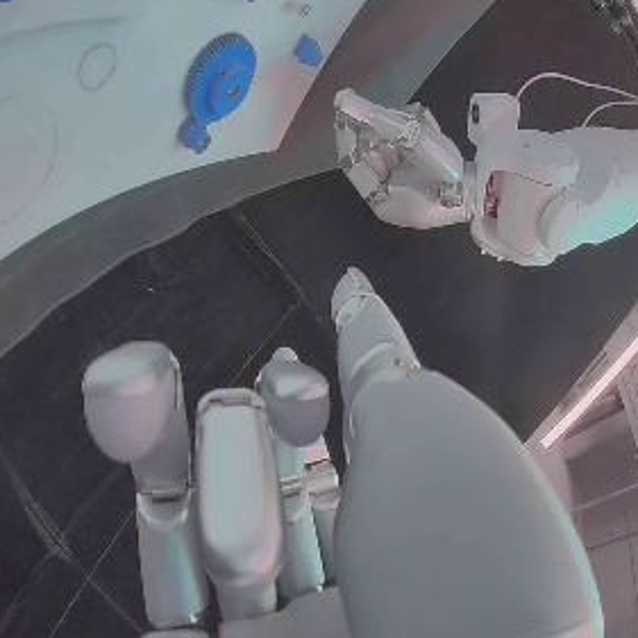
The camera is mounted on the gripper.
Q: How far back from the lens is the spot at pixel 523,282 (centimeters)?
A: 96.7 centimeters
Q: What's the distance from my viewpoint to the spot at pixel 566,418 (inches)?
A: 69.2 inches
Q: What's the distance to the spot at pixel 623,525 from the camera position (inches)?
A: 56.9 inches
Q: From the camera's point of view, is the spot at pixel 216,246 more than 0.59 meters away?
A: yes
